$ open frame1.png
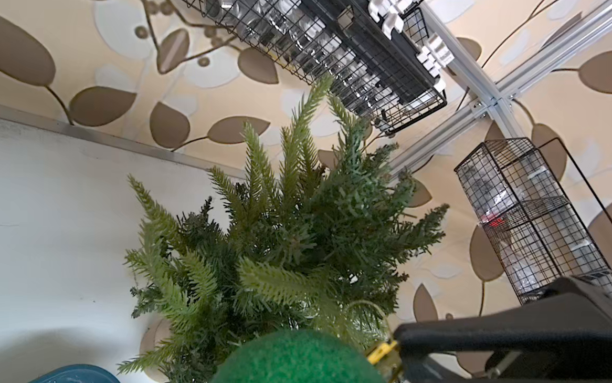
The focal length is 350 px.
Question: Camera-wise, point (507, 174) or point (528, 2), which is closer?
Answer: point (528, 2)

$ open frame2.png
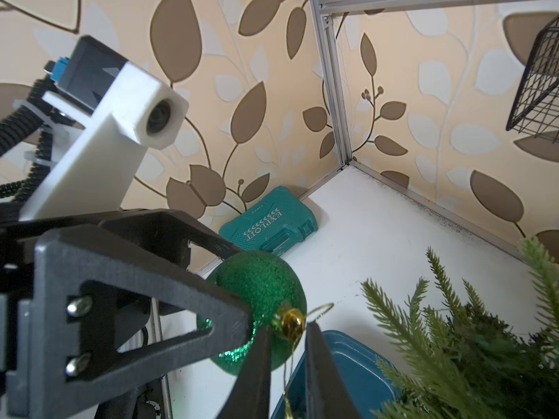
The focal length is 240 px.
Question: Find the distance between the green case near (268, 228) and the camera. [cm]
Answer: 64.6cm

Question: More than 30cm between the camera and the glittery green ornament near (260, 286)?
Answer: no

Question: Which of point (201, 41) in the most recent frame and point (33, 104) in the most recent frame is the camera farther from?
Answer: point (201, 41) in the most recent frame

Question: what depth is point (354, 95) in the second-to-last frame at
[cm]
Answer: 42.1cm

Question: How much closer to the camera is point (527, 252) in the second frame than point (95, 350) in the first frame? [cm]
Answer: 24.0cm

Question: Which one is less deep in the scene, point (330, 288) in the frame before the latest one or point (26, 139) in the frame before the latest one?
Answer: point (330, 288) in the frame before the latest one

